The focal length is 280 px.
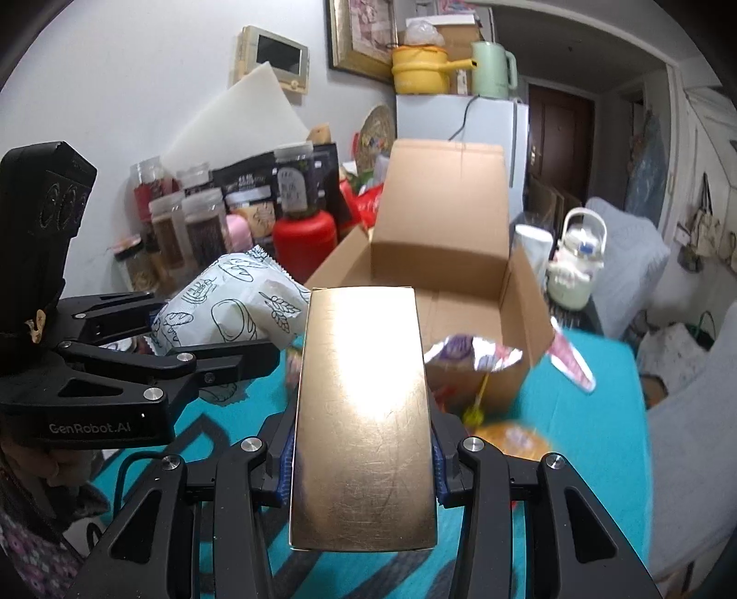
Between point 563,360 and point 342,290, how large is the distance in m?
0.376

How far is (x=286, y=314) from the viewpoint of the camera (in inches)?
5.21

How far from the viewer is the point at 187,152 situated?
375 millimetres

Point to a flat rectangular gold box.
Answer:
[364, 410]

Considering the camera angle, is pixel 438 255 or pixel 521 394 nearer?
pixel 521 394

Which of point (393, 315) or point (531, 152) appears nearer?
point (393, 315)

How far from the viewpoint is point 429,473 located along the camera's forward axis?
80 mm

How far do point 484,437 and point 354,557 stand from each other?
164mm

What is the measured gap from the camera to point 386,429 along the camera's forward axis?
0.297ft

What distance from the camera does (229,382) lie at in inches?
4.28

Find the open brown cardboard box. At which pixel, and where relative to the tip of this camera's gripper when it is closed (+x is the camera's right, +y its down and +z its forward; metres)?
(441, 258), offset (0.129, -0.128, 0.318)

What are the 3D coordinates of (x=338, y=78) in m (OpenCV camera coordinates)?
(-0.076, -0.752, 0.669)

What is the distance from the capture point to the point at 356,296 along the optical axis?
122mm

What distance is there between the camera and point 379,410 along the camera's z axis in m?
0.094

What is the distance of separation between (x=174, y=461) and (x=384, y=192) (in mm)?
503

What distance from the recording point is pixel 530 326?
10.78 inches

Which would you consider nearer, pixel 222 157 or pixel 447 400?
pixel 447 400

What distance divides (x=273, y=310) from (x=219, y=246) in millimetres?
275

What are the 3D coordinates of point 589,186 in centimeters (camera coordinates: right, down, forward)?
(286.4, -161.7, 244.9)
